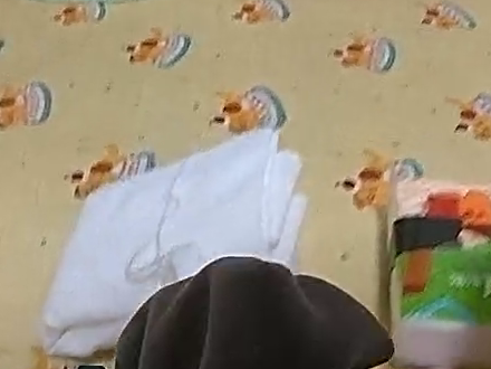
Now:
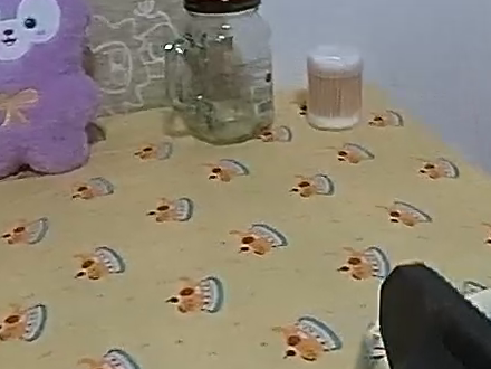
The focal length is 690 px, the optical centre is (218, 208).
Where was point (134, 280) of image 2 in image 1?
[488, 38]
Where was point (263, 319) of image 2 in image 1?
out of view
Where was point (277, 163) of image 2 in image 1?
out of view
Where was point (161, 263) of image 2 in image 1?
out of view
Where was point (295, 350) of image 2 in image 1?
out of view
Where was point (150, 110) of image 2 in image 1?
out of view
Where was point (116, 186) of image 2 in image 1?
out of view
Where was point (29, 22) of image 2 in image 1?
out of view
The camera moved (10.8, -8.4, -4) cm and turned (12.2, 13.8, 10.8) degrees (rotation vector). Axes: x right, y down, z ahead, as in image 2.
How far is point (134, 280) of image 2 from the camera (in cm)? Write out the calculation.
Same point in image 1: (488, 38)
Lens distortion: too large to triangulate
Depth by eye ≈ 46.2 cm
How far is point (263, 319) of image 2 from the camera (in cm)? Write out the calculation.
Same point in image 1: out of view, so can't triangulate
Depth by eye ≈ 42.0 cm
